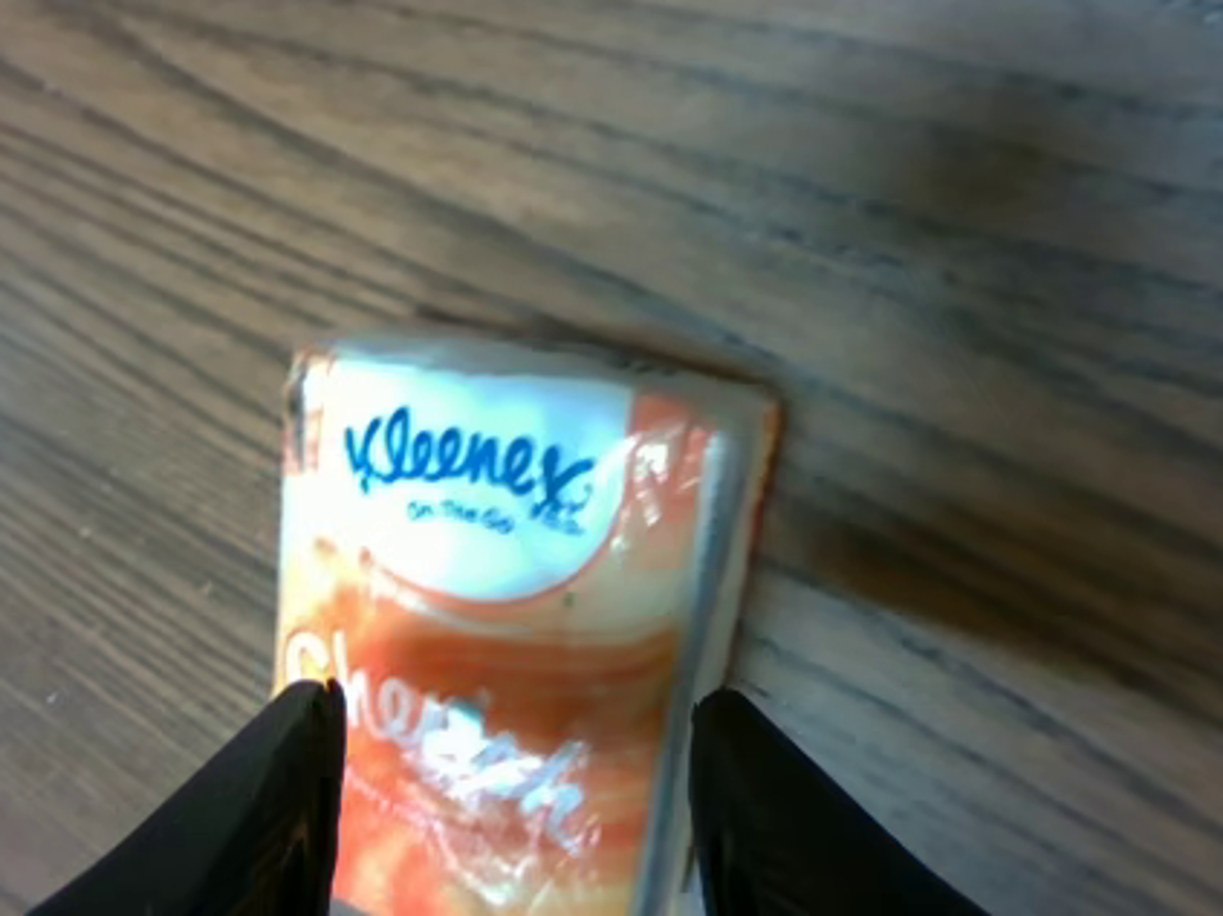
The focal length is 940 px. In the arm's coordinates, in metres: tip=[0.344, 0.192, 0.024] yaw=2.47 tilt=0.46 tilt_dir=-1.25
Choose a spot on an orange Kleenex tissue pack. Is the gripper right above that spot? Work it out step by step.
Orange Kleenex tissue pack: at (521, 481)
Spot straight below the gripper: (534, 720)
Offset right in the picture ≈ -0.002 m
Offset up in the picture ≈ 0.025 m
Picture right, in the arm's axes = (cos(yaw), sin(yaw)) = (cos(2.47), sin(2.47)) = (-0.783, 0.622)
Picture up, in the arm's axes = (-sin(yaw), cos(yaw)) = (-0.622, -0.783)
Move = offset right × picture right + offset up × picture up = -0.002 × (-0.783, 0.622) + 0.025 × (-0.622, -0.783) = (-0.014, -0.021) m
New position = tip + move = (0.344, 0.192) + (-0.014, -0.021) = (0.330, 0.171) m
Length of the move = √((-0.014)² + (-0.021)²) = 0.025 m
Lined up (within 0.02 m)? 0.025 ≥ 0.02, so no
